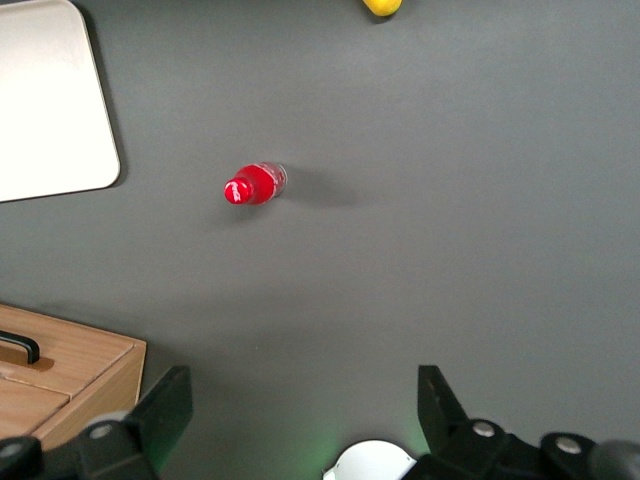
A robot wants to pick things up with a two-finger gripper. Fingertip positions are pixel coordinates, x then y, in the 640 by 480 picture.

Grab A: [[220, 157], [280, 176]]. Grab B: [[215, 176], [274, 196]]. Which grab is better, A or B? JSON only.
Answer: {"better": "B", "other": "slips"}

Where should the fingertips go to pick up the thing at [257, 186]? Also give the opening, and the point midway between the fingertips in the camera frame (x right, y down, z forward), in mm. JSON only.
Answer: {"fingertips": [[240, 166], [258, 207]], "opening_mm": 51, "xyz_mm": [-86, -61, 442]}

